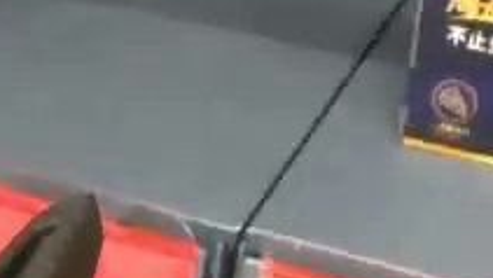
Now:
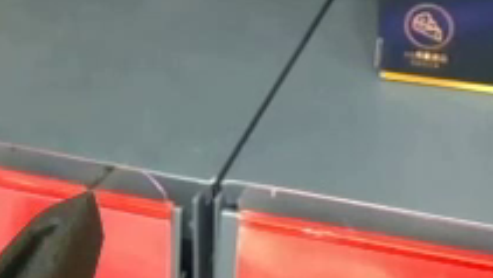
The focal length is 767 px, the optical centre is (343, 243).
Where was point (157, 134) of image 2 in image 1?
[187, 178]
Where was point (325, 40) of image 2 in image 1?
[351, 102]
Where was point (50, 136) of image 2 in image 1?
[84, 171]
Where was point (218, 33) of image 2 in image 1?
[250, 86]
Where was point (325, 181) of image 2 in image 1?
[346, 238]
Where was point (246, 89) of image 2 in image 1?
[274, 143]
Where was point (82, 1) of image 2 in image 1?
[122, 42]
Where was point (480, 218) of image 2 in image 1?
out of view
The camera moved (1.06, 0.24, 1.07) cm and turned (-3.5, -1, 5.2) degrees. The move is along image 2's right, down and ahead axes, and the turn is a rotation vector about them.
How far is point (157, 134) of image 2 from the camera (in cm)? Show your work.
Same point in image 1: (187, 178)
Lens distortion: small
Corrected for the turn = (187, 178) rotated by (3.5, 1, -5.2) degrees = (193, 145)
Disparity in x = 193 - 157 = 36 px
Pixels from centre = 193 - 343 = -150 px
Depth = (focal length × move right - pixels from centre × move ahead) / disparity = (767 × 1.06 - (-150) × 1.07) / 36 = (813.02 - (-160.5)) / 36 = 973.52 / 36 = 27.0 cm
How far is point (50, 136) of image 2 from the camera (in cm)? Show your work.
Same point in image 1: (84, 171)
Lens distortion: small
Corrected for the turn = (84, 171) rotated by (3.5, 1, -5.2) degrees = (90, 147)
Disparity in x = 90 - 50 = 40 px
Pixels from centre = 90 - 343 = -253 px
Depth = (focal length × move right - pixels from centre × move ahead) / disparity = (767 × 1.06 - (-253) × 1.07) / 40 = (813.02 - (-270.71)) / 40 = 1083.73 / 40 = 27.1 cm
